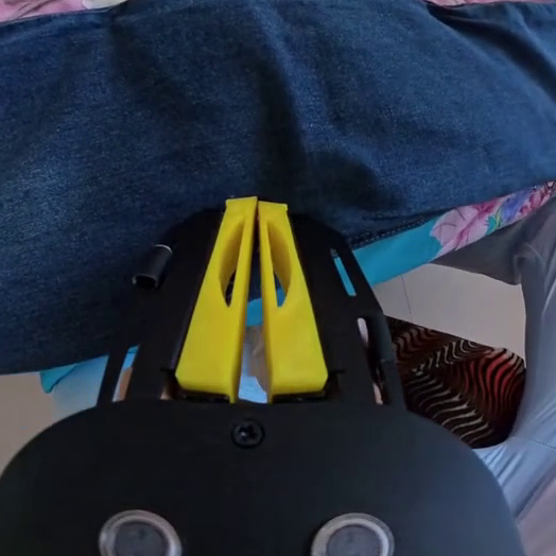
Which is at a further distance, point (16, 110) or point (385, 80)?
point (385, 80)

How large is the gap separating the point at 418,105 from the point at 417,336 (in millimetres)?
384

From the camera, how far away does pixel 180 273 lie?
87 mm

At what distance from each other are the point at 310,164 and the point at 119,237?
0.115 m

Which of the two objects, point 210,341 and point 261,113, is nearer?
point 210,341

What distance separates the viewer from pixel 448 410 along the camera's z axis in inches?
12.29

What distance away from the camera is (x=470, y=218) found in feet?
0.844

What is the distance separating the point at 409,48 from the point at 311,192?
0.483 feet

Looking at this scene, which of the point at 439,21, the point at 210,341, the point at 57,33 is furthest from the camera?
the point at 439,21

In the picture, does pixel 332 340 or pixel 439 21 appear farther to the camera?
pixel 439 21

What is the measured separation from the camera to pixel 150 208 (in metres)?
0.151

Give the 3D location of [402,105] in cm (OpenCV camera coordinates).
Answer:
(8.9, -11.3, 17.2)

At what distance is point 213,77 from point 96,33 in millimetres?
92

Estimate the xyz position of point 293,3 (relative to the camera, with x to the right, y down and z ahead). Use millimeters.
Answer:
(14, -182, 144)

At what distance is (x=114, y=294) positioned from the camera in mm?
154

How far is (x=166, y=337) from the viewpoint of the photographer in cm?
7.3

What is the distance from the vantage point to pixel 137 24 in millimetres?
128

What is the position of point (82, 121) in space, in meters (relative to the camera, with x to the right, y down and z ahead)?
(-0.115, -0.084, 0.133)

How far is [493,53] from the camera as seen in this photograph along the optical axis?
0.189 m

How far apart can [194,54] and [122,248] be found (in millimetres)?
122

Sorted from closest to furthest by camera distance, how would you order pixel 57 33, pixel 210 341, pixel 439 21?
1. pixel 210 341
2. pixel 57 33
3. pixel 439 21

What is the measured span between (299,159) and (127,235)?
106 mm

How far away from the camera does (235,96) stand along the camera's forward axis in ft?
0.479
